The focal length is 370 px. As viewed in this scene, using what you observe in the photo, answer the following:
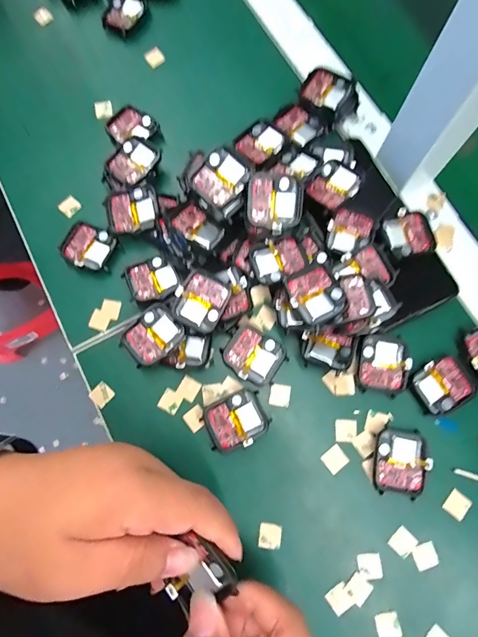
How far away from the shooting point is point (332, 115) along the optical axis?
1.070 ft

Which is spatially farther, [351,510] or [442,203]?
[442,203]

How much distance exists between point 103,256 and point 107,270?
0.59 inches

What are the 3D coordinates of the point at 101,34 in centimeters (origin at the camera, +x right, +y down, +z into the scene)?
(-14.2, -29.4, 37.9)

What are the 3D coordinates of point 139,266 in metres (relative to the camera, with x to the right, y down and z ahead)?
(-0.082, -0.043, 0.303)

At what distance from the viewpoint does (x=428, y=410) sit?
0.906ft

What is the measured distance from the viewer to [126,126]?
336mm

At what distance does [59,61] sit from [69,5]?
5.2 centimetres

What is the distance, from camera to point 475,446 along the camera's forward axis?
0.905 ft

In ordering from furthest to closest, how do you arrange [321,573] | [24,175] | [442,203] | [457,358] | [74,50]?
[24,175], [74,50], [442,203], [457,358], [321,573]

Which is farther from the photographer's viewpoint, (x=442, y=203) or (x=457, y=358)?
(x=442, y=203)

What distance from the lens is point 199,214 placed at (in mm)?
286

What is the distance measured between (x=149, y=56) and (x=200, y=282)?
249 millimetres

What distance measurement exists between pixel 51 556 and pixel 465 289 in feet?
1.082

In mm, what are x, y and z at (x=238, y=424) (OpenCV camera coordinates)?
(0, 80, 276)

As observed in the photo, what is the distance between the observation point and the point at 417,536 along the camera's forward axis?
0.857ft

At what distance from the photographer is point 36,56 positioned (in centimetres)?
39.1

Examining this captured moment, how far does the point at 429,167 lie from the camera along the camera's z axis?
11.57 inches

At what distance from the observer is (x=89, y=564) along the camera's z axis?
177 millimetres

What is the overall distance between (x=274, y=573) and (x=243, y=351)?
0.514 ft

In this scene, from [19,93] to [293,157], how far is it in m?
0.324

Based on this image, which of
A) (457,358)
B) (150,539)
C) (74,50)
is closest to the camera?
(150,539)

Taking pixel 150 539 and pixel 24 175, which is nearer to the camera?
pixel 150 539
